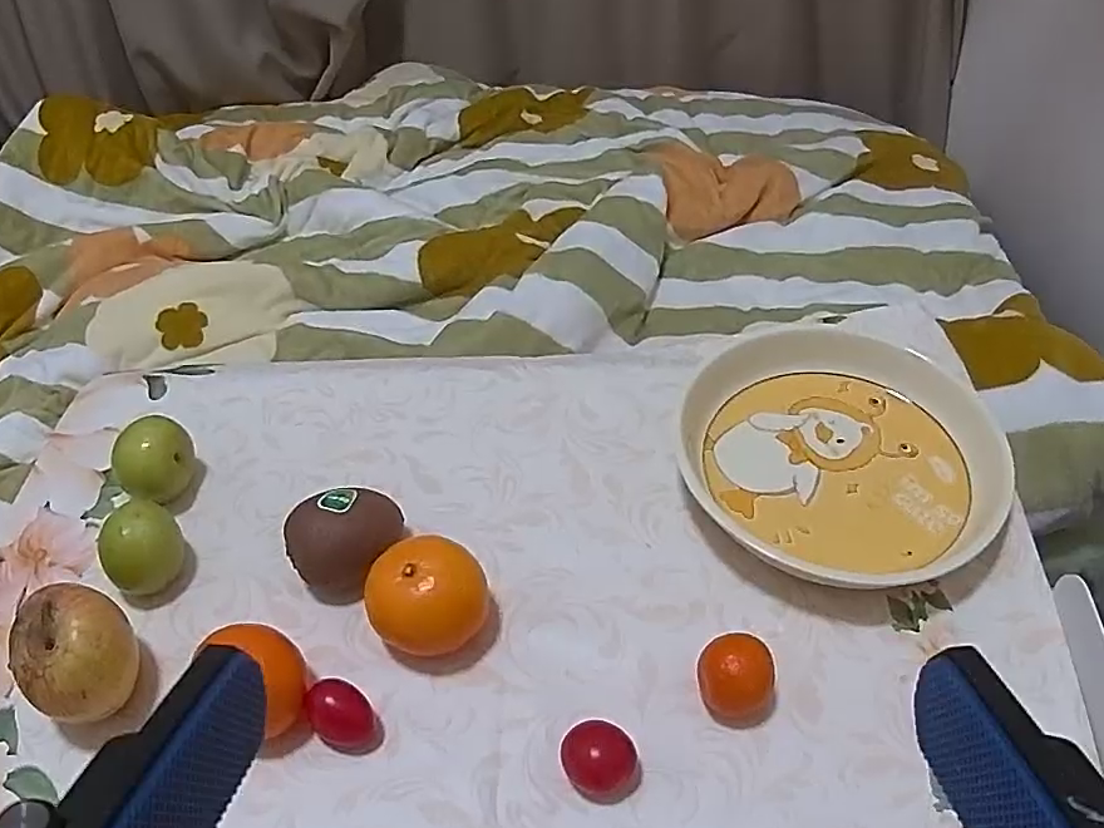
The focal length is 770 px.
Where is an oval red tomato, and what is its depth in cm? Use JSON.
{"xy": [341, 711], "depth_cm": 31.7}
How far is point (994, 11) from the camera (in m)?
1.064
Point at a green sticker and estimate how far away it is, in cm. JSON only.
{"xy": [336, 502], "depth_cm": 37.7}
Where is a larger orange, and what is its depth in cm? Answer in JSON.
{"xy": [425, 595], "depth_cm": 33.6}
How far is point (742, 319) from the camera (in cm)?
84.6
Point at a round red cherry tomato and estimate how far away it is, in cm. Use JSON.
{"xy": [599, 758], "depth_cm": 30.1}
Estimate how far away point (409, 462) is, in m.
0.453
